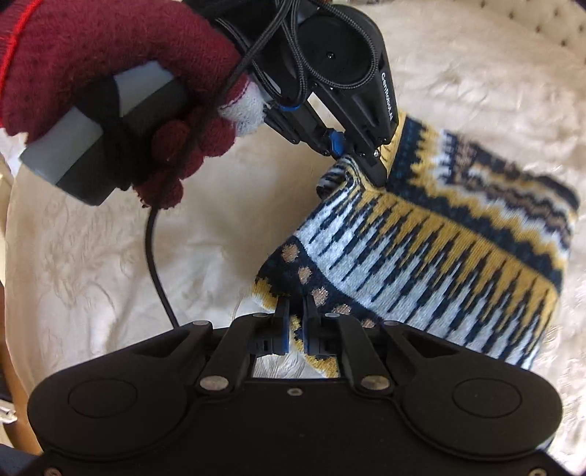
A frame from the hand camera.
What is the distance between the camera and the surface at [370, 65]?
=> Its depth is about 11.1 cm.
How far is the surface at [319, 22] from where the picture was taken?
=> I'd estimate 10.2 cm.
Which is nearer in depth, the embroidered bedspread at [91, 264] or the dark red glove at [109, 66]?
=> The dark red glove is in front.
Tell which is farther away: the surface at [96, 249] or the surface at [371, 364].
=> Probably the surface at [96, 249].
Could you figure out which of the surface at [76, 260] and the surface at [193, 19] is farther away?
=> The farther one is the surface at [76, 260].
